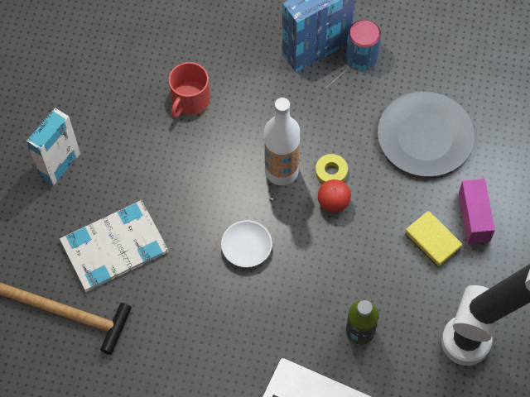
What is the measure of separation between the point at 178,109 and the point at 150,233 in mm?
311

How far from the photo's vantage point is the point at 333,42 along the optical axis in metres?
2.892

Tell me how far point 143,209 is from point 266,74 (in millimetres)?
448

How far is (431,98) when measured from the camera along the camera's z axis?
2.860 meters

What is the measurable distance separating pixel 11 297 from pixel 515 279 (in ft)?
3.547

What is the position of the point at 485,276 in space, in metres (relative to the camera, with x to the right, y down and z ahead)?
(0.478, 0.169, 2.686)

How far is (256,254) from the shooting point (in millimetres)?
2708

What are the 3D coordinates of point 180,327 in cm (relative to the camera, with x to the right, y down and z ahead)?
(-18.1, 27.6, 264.1)

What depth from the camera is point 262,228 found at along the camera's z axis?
271.9 cm

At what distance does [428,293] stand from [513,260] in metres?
0.204

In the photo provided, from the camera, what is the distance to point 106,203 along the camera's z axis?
2769mm

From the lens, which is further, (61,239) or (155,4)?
(155,4)

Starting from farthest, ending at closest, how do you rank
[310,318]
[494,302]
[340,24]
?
[340,24] > [310,318] > [494,302]

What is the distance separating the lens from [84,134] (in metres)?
2.844

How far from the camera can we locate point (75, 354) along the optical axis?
2.618 m

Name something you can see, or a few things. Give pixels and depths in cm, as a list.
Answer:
- sponge (433, 239): 269.7 cm

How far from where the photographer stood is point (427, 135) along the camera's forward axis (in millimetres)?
2831

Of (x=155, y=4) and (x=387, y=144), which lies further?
(x=155, y=4)
